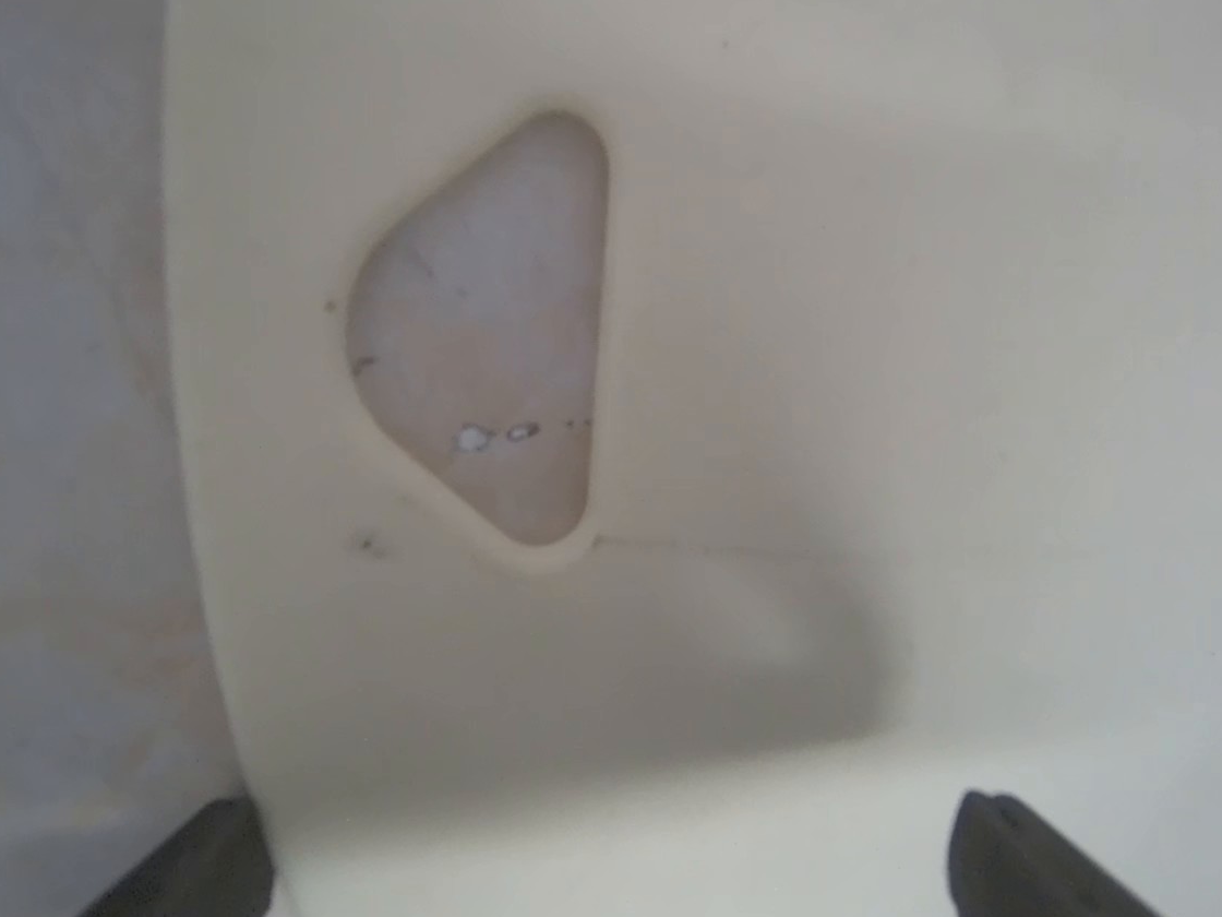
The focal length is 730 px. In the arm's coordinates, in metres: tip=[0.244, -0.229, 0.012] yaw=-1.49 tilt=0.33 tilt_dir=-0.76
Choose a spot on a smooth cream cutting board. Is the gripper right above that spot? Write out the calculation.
Smooth cream cutting board: pixel (1078, 46)
Going straight down, the gripper lands at: (579, 796)
Error right in the picture ≈ 0.060 m
Error up in the picture ≈ 0.086 m
Picture right, in the arm's axes = (cos(yaw), sin(yaw)) = (cos(-1.49), sin(-1.49)) = (0.081, -0.997)
Picture up, in the arm's axes = (-sin(yaw), cos(yaw)) = (0.997, 0.081)
Move = error right × picture right + error up × picture up = 0.060 × (0.081, -0.997) + 0.086 × (0.997, 0.081) = (0.091, -0.053) m
Goal = tip + move = (0.244, -0.229) + (0.091, -0.053) = (0.335, -0.282) m
Length of the move = √(0.091² + (-0.053)²) = 0.105 m
Lined up (within 0.02 m)? 0.105 ≥ 0.02, so no
